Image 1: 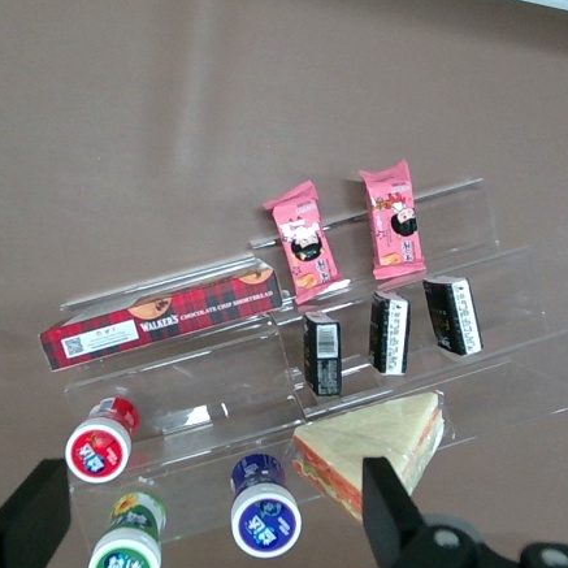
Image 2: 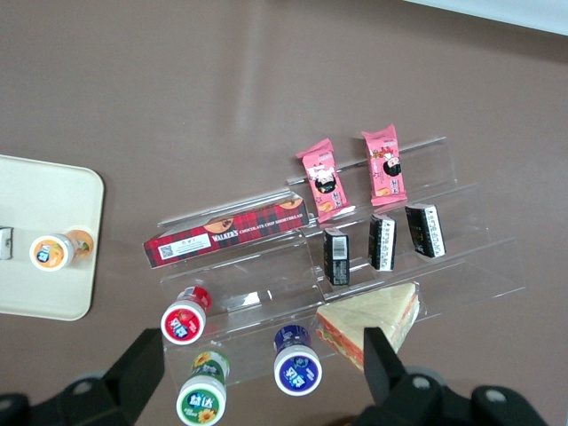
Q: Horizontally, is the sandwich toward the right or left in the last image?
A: Right.
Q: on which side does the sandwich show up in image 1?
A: Right.
